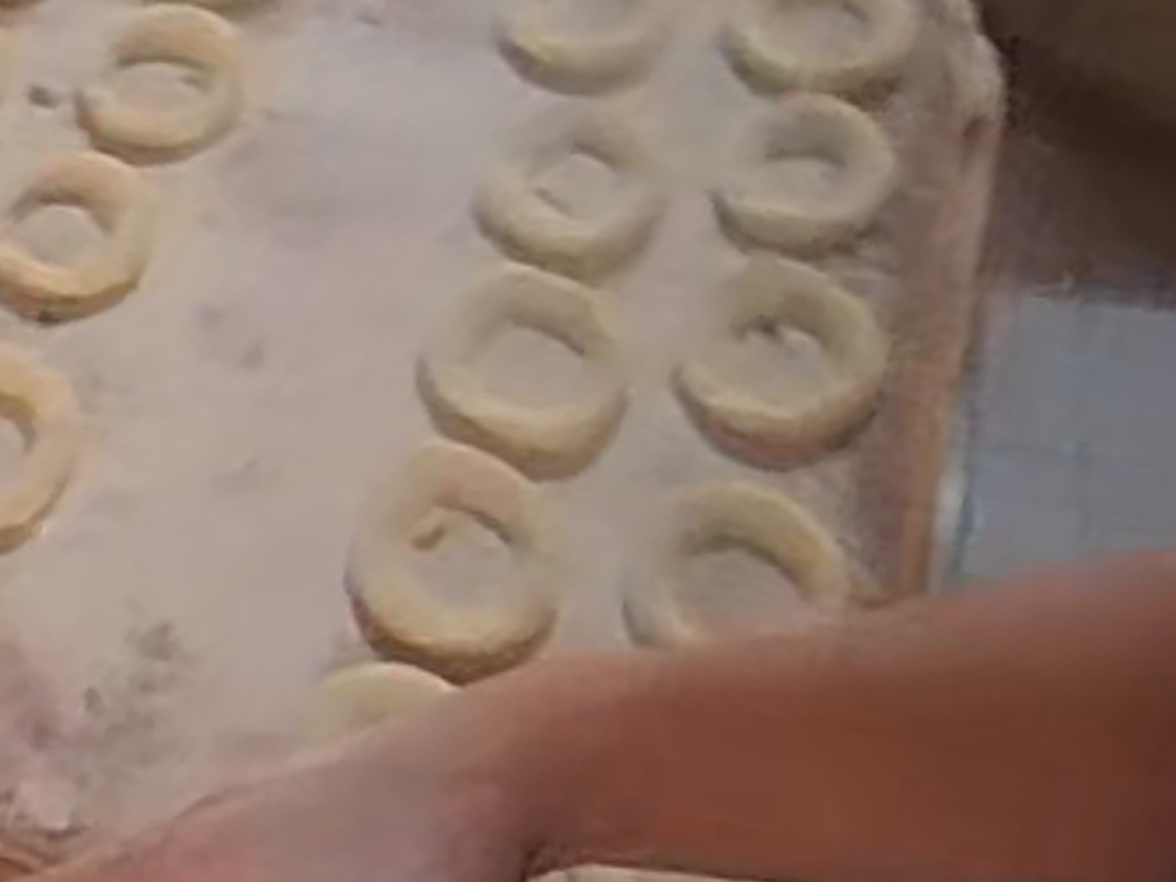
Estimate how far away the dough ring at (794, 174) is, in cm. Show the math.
Opposite edges: (713, 186), (897, 185)
Real size ≈ 6.5 cm
Apparent size = √((897 - 713)² + (186 - 185)²) = 184 px
Focal length ≈ 1980 px
Depth = focal length · real size / apparent size = 1980 · 6.5 / 184 = 69.9 cm
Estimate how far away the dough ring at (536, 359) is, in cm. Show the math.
Opposite edges: (439, 327), (621, 421)
Real size ≈ 6.8 cm
Apparent size = √((621 - 439)² + (421 - 327)²) = 205 px
Depth = focal length · real size / apparent size = 1980 · 6.8 / 205 = 65.7 cm
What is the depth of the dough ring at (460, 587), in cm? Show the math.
Opposite edges: (453, 444), (453, 683)
Real size ≈ 7.5 cm
Apparent size = 683 - 444 = 239 px
Depth = focal length · real size / apparent size = 1980 · 7.5 / 239 = 62.1 cm
